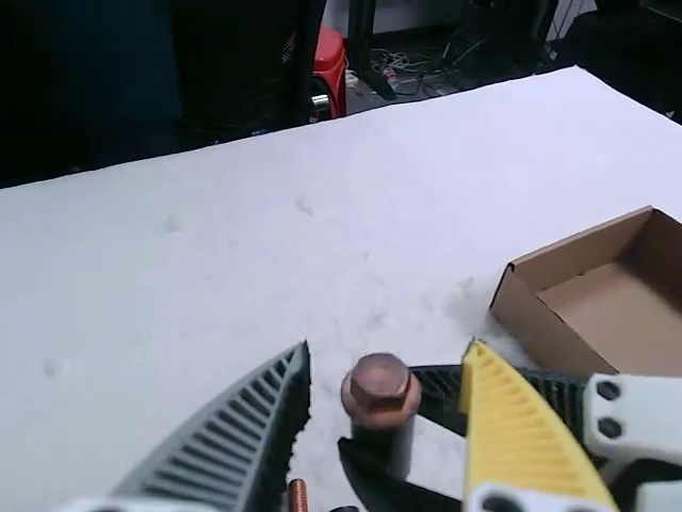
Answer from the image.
Give the depth of the spot at pixel (197, 432) relative to the camera. Answer in m. Format: JSON
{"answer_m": 0.092}
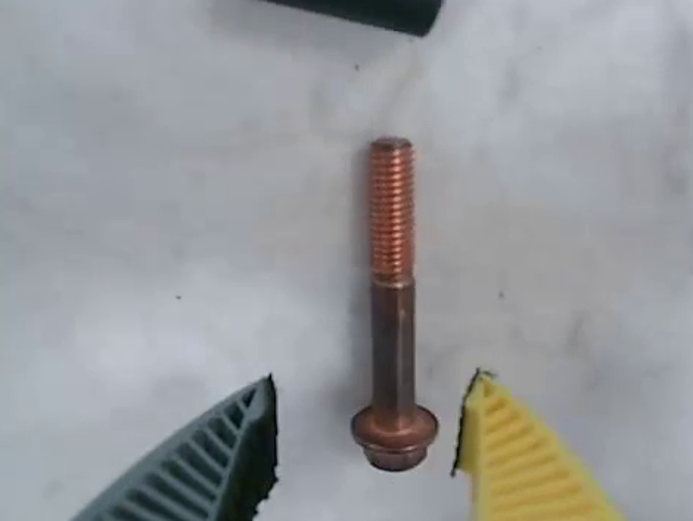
Give the depth of the copper bolt at pixel (392, 307) relative to the camera. Answer in m. Format: JSON
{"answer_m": 0.150}
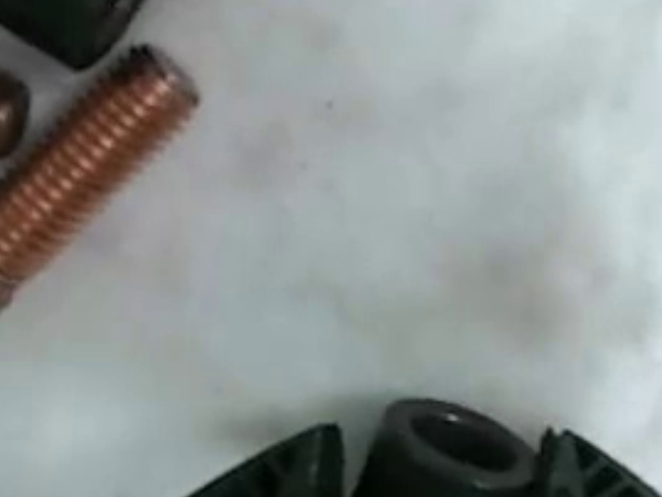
Give the depth of the spot at pixel (340, 104) relative to the camera. Answer in m. Format: JSON
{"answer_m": 0.128}
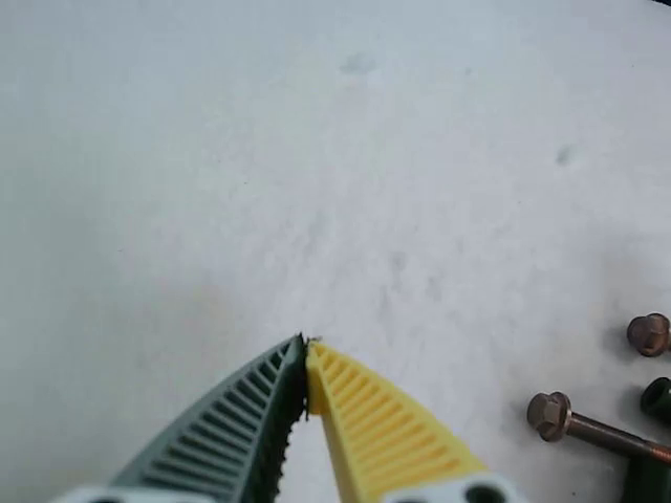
Give the depth of the bolts at pixel (592, 428) relative to the camera. Answer in m. Format: JSON
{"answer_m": 0.194}
